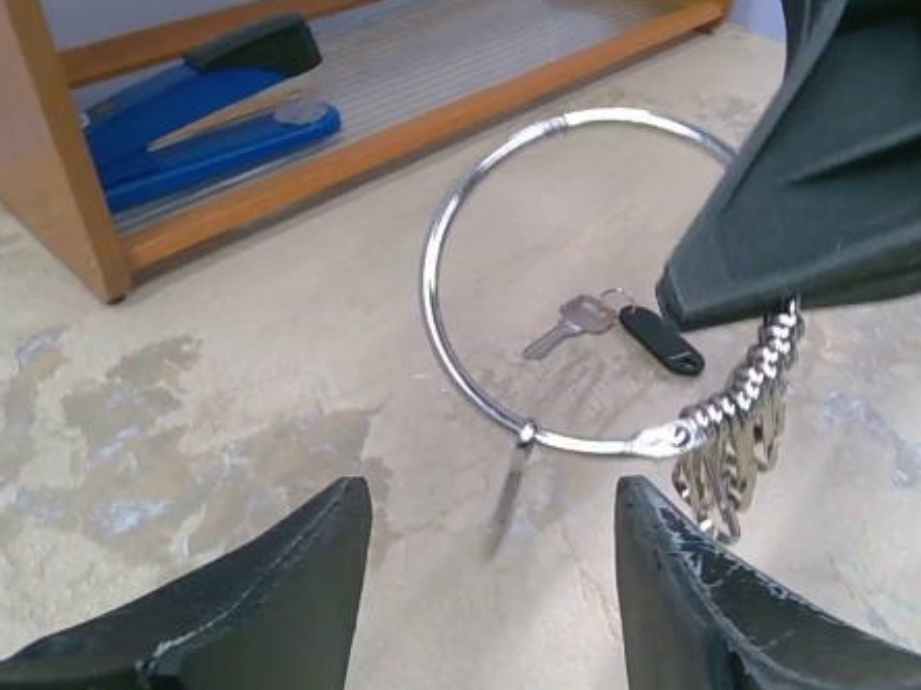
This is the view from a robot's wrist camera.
Input: If the camera swivels sideways, in which direction, left or right, does the blue stapler get centred before it is lost?
(1) right
(2) left
Output: (2)
Input: Quick one, camera's view: which side of the blue stapler is closer to the gripper, left or right?
(1) right
(2) left
Output: (1)
Input: Cutting away the image from the top down, is the small silver key at 588,313 gone before the blue stapler?
(1) no
(2) yes
Output: (1)
Input: A curtain is lowered over the photo from its top edge. Which of the blue stapler or the small silver key at 588,313 gets covered first?
(1) the blue stapler
(2) the small silver key
Output: (1)
